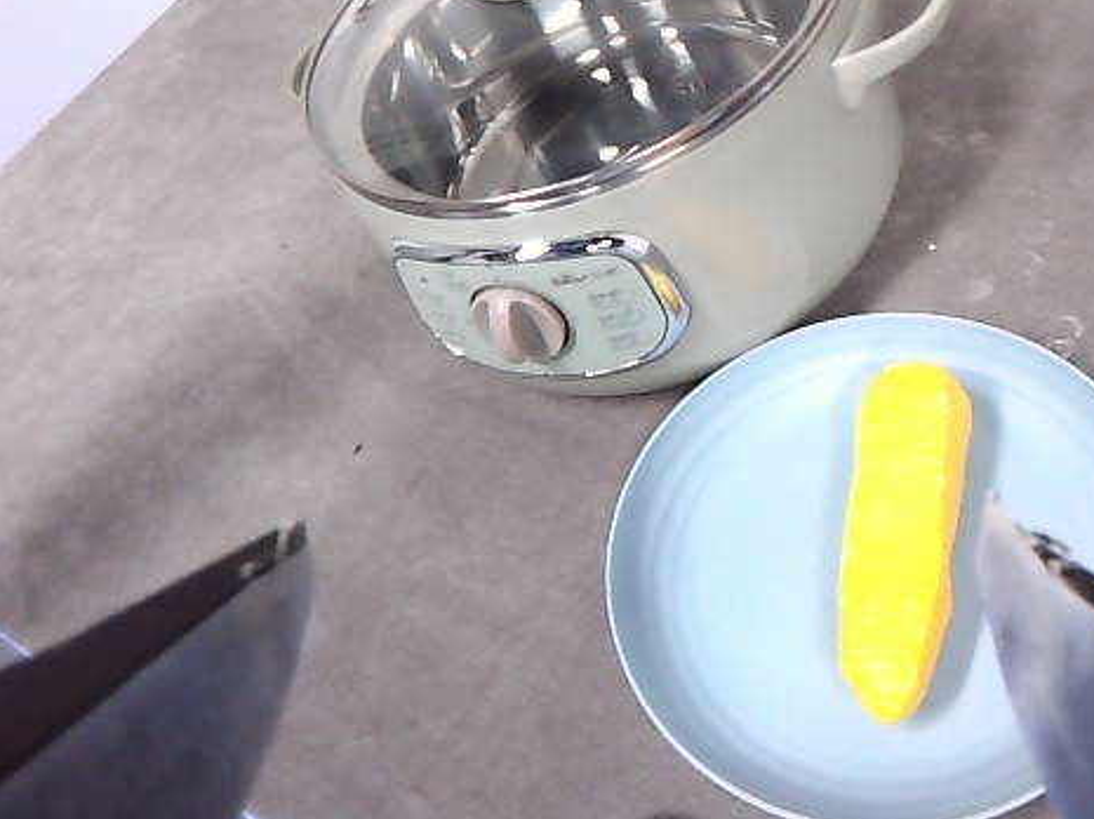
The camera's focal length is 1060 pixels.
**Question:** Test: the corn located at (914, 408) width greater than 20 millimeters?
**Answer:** yes

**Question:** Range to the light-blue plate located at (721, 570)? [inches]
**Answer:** approximately 16.2 inches

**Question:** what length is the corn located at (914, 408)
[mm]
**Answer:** approximately 128 millimeters

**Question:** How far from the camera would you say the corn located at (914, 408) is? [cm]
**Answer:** approximately 38.5 centimeters

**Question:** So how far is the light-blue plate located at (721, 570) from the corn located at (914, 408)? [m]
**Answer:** approximately 0.097 meters

